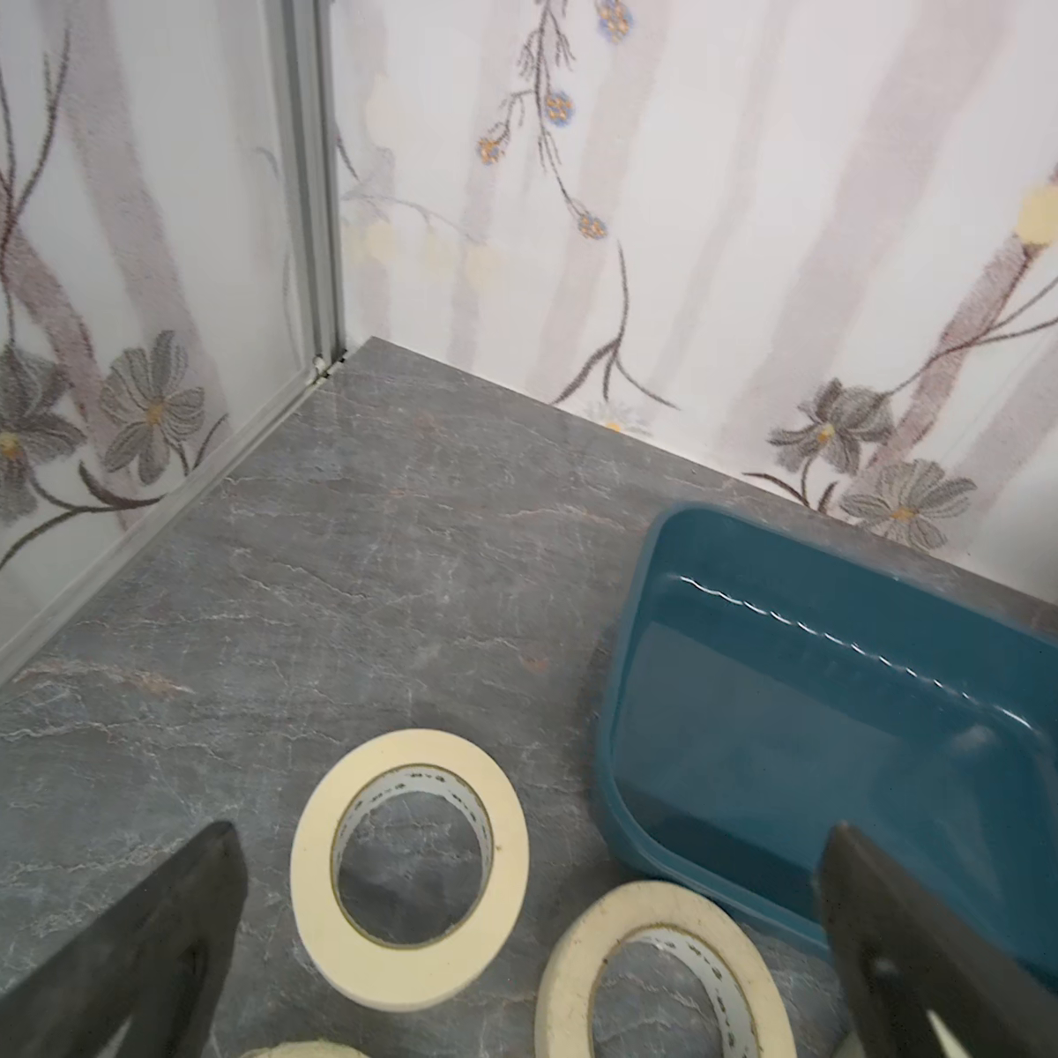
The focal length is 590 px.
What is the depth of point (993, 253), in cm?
43.4
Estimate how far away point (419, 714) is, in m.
0.374
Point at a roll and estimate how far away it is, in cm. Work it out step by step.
Position in the image: (383, 975)
Edges: (291, 857), (526, 883)
Size in the image = sqrt((526 - 291)^2 + (883 - 857)^2) = 236 px
Physical size ≈ 11.4 cm
Depth = focal length * physical size / size in the image = 590 * 11.4 / 236 = 28.5 cm
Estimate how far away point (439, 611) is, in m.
0.424
